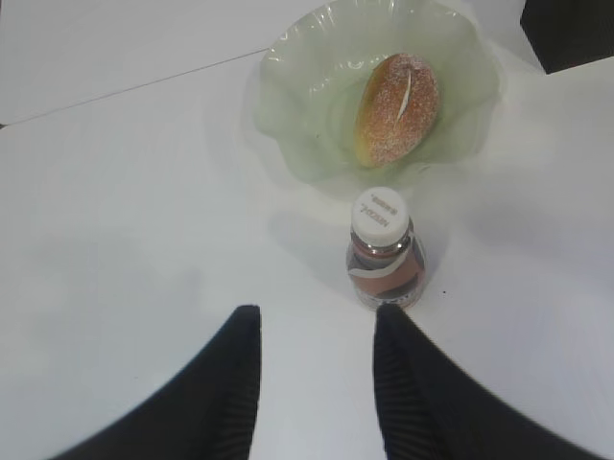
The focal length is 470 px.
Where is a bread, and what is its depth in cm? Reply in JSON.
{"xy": [398, 106], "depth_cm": 40.3}
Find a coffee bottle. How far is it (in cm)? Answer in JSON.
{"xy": [386, 255], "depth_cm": 27.9}
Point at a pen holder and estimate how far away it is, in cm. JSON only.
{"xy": [576, 29], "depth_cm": 40.8}
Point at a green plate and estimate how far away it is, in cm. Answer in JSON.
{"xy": [288, 115], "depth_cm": 46.0}
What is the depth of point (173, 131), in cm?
51.6
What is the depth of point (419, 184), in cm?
43.9
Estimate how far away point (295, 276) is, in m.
0.426
